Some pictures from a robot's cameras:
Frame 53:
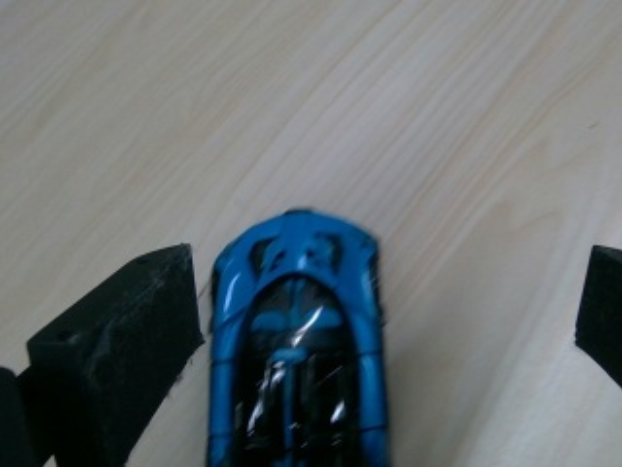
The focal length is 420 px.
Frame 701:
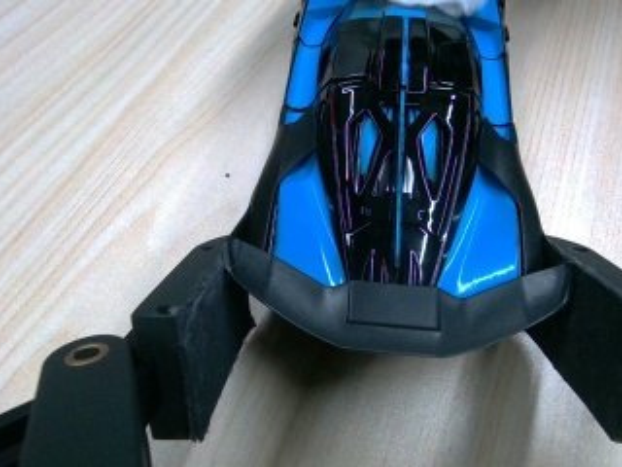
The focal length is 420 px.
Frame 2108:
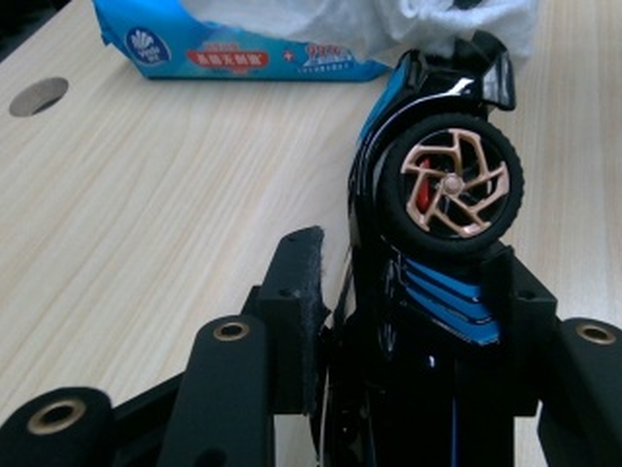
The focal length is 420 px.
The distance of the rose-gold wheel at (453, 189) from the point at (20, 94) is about 42.0 centimetres.
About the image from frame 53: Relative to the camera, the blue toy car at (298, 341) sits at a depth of 15.1 centimetres.
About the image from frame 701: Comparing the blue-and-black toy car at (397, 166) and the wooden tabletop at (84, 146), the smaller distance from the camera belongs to the blue-and-black toy car.
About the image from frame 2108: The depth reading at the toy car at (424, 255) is 7.7 centimetres.
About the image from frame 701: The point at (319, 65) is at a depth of 9.9 centimetres.
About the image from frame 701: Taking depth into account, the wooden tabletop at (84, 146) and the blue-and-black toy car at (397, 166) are 11.4 centimetres apart.
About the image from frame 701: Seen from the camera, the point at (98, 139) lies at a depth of 14.8 centimetres.
